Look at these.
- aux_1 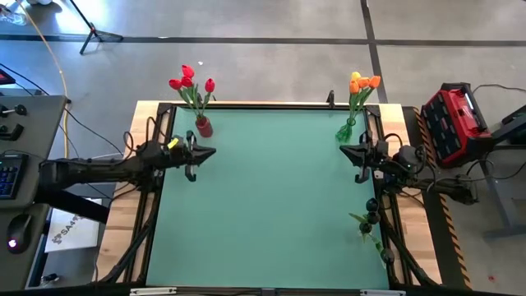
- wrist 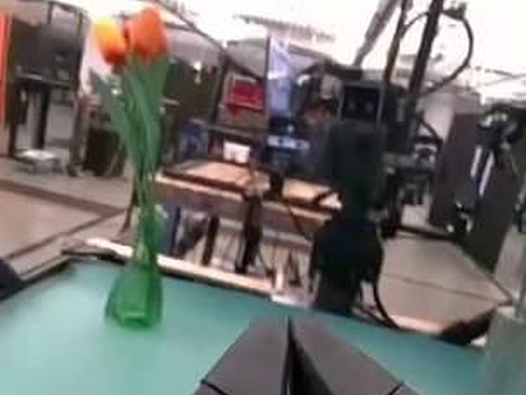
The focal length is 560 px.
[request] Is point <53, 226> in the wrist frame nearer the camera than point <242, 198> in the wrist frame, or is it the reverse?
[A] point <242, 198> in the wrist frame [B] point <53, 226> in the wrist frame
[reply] A
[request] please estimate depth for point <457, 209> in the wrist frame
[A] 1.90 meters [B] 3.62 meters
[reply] A
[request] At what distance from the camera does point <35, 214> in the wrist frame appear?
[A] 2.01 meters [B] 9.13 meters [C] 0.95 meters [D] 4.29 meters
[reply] D
